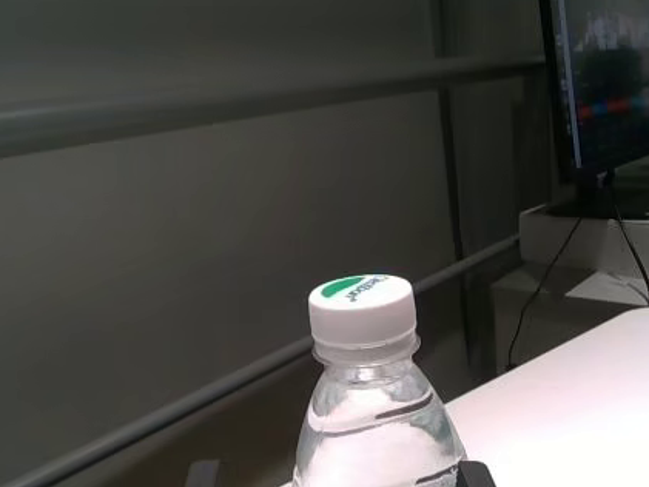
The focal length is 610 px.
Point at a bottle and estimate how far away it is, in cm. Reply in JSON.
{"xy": [381, 450], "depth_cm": 18.7}
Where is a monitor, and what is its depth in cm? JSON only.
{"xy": [614, 23], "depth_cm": 97.5}
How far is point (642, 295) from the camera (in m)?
0.982
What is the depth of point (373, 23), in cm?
111.7
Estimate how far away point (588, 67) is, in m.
0.911
